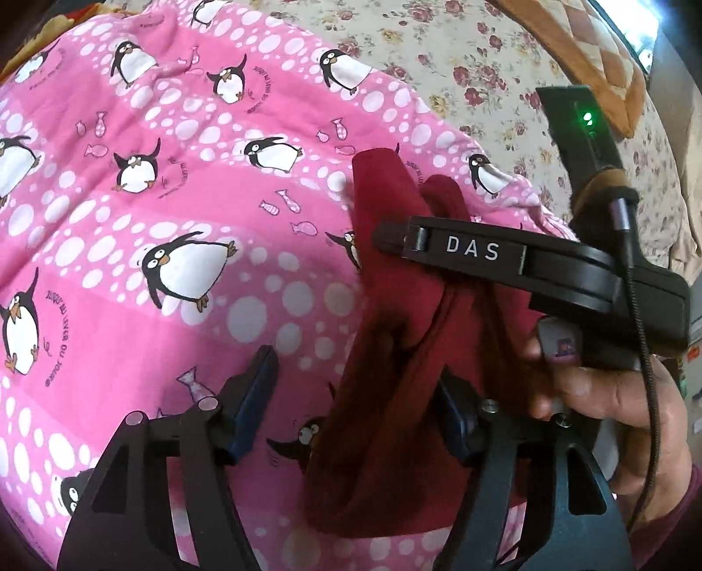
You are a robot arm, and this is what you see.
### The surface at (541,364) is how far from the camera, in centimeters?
Roughly 9.7cm.

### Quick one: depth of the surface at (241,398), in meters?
Around 0.078m.

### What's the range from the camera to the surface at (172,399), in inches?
Maybe 3.5in.

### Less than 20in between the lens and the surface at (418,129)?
yes

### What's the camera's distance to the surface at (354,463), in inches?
Somewhere near 3.7in.

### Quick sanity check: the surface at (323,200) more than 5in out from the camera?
yes

